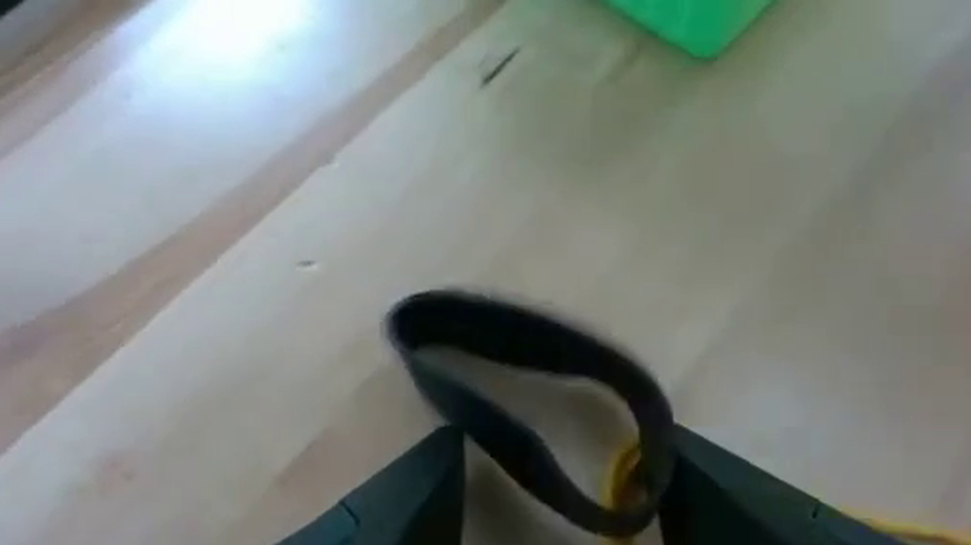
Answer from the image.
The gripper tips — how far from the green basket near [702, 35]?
That's about 93mm.
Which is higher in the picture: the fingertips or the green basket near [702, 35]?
The green basket near [702, 35] is higher in the picture.
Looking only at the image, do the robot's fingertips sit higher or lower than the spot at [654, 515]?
In the image, the robot's fingertips appear higher than the spot at [654, 515].
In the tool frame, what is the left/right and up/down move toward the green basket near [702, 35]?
Shift 31mm to the right and 73mm up.
